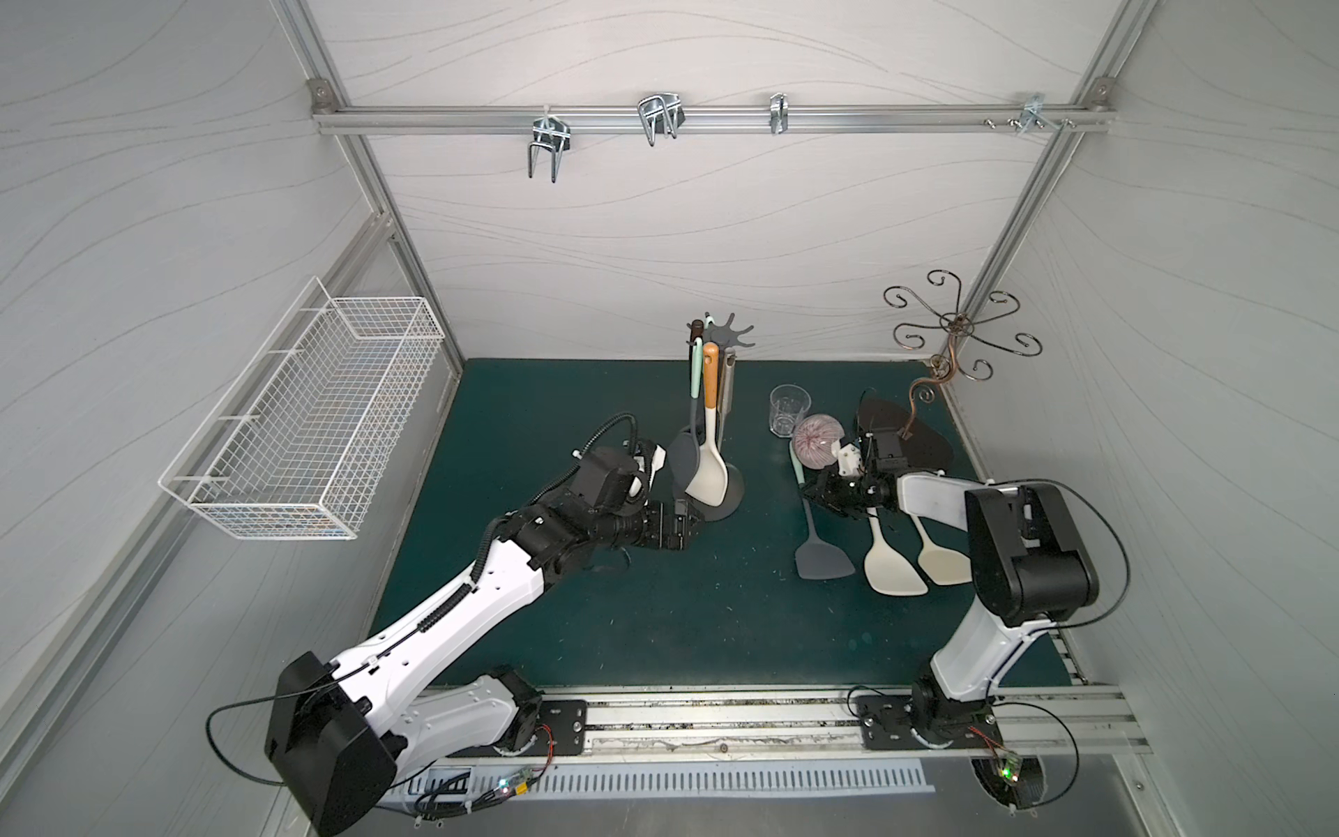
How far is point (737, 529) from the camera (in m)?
0.966
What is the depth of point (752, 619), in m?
0.853
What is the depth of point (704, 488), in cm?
89.4
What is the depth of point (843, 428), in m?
1.034
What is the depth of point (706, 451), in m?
0.864
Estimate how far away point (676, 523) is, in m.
0.676
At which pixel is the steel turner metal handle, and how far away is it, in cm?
(727, 364), 70.4 cm
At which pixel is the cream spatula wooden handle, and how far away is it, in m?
(887, 570), 0.887 m
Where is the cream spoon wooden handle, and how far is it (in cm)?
(710, 487), 89.5 cm
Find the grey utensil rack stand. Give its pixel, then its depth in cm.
(724, 335), 71.5 cm
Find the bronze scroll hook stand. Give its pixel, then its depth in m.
(948, 316), 0.867 m
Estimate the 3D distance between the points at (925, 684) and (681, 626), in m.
0.367
